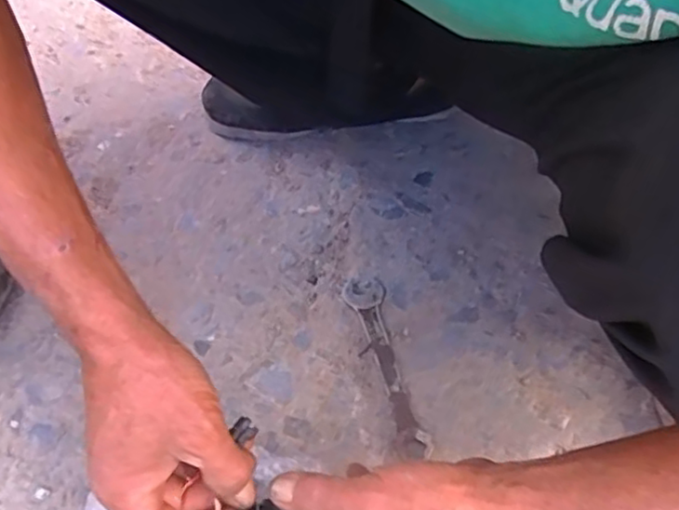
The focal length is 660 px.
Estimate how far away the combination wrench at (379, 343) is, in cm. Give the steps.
Opposite edges: (358, 277), (414, 459)
Physical size across the line of sight ≈ 15.6 cm
Size in pixels = √((414 − 358)² + (459 − 277)²) = 190 px
Distance = focal length × physical size / size in pixels = 660 × 15.6 / 190 = 54.2 cm
